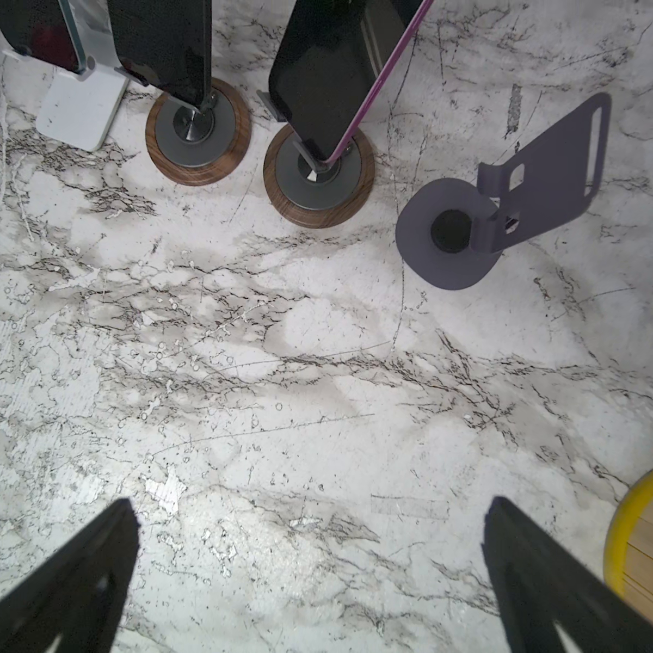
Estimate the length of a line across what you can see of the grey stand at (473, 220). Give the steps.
Actual span: about 14.4 cm
Endpoints: (403, 258), (604, 152)
Span in the image = sqrt((604 - 403)^2 + (258 - 152)^2) = 227 px
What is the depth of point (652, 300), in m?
0.278
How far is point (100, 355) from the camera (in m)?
0.307
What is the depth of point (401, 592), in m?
0.269
